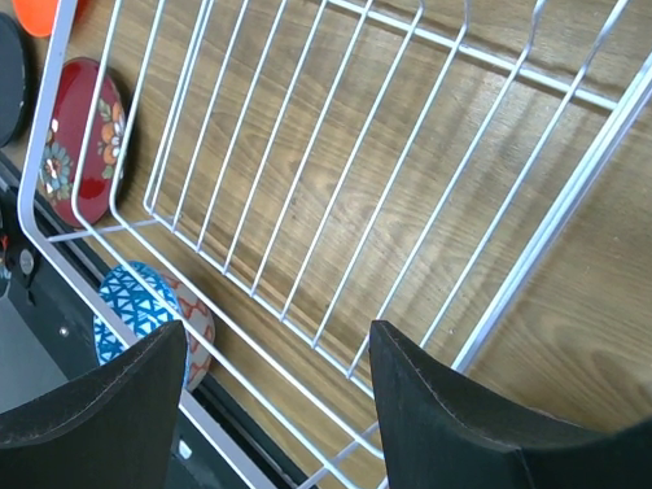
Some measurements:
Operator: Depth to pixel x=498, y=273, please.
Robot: 27.8 centimetres
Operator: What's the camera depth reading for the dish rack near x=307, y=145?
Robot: 34.4 centimetres
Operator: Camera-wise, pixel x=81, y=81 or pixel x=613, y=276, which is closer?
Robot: pixel x=613, y=276
